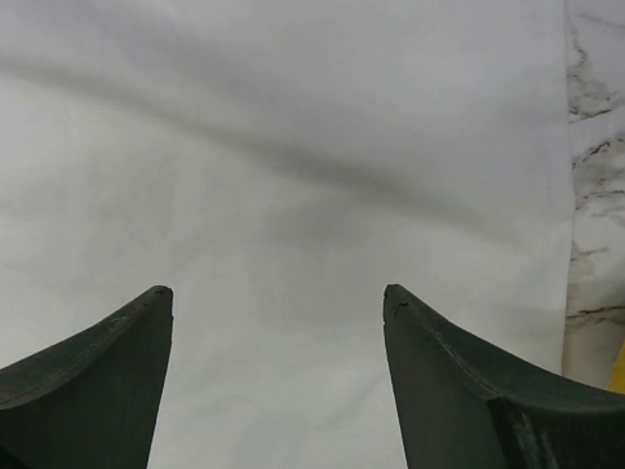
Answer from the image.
In this picture, how far from the camera is the spot at pixel (342,315), in cm? Answer in JSON.
Answer:
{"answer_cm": 22.1}
From the camera, how far is the spot at pixel (271,407), in cm? Answer in JSON.
Answer:
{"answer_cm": 24.6}
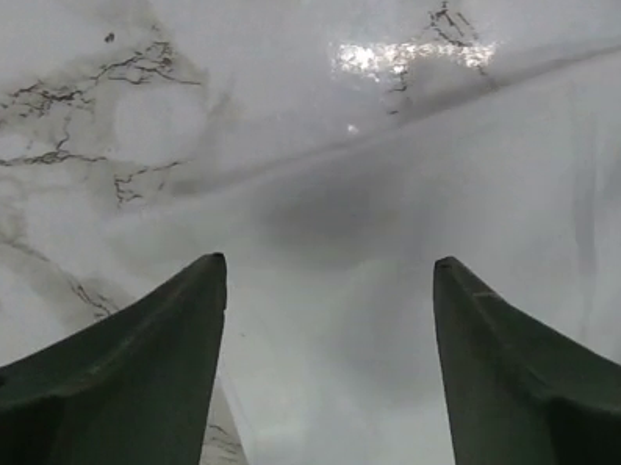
In this picture, how far from the camera is the spot at pixel (484,434), in cm? Answer in JSON.
Answer:
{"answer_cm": 9.4}
From the camera, how far is the spot at pixel (516,446), in cm? Answer in JSON.
Answer:
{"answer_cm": 7.5}
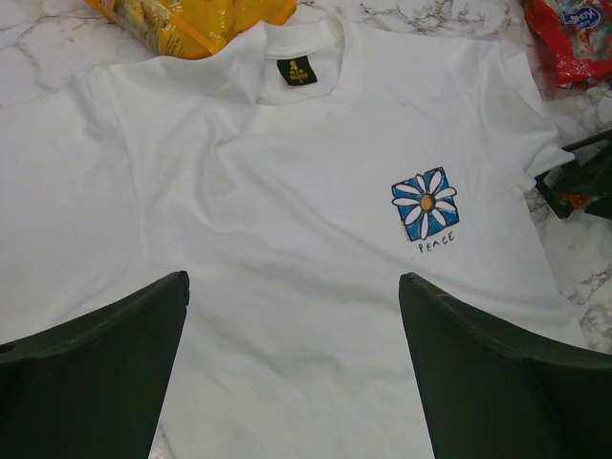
In this picture, how far from the camera is the spot at pixel (462,54), in cm? Answer in JSON.
Answer:
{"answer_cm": 47.7}
From the camera, how far is the spot at pixel (576,127), in cm? Answer in JSON.
Answer:
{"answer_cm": 54.9}
